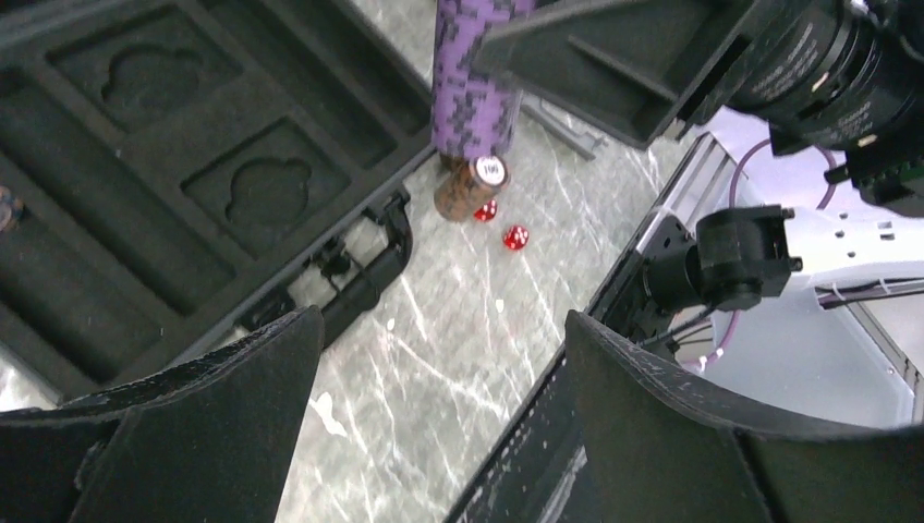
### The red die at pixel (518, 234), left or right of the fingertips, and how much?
right by 58 mm

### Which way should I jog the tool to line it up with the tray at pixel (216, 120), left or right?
left

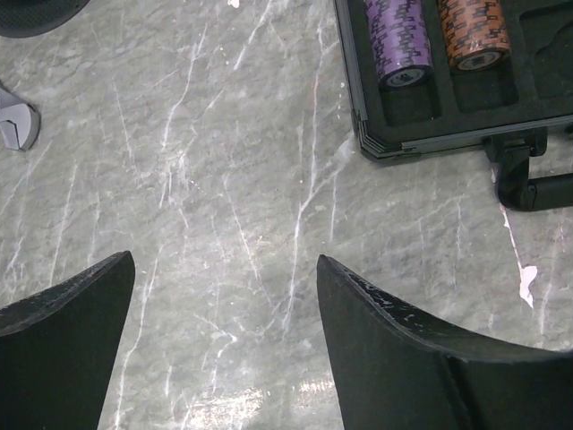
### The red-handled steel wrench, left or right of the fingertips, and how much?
left by 240 mm

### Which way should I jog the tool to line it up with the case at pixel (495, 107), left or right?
right

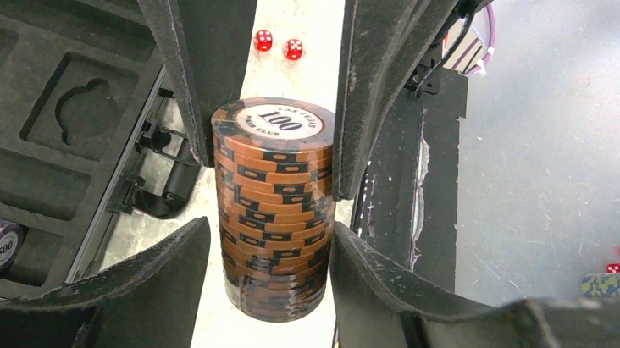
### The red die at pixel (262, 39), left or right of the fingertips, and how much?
left by 21 mm

